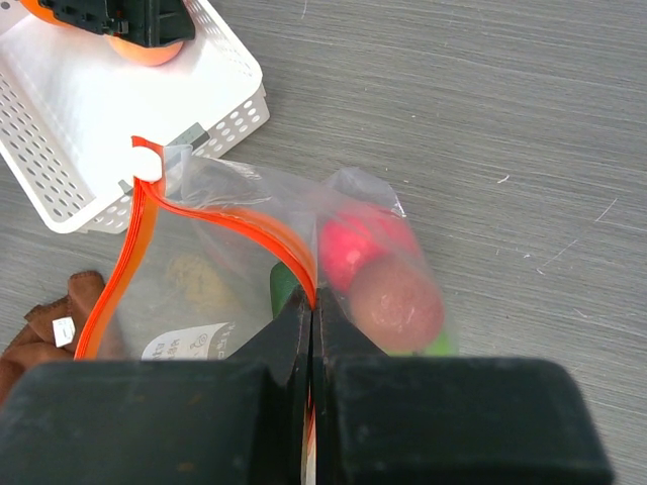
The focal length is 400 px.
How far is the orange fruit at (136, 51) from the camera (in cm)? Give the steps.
True span ≈ 5.7 cm
Endpoints: (114, 49), (176, 55)
Span in the image = √((176 − 114)² + (55 − 49)²) = 62 px
Distance = focal length × true span ÷ span in the image = 400 × 5.7 ÷ 62 = 36.8 cm
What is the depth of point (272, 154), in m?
0.39
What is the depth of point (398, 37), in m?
0.39
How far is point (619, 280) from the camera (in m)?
0.34
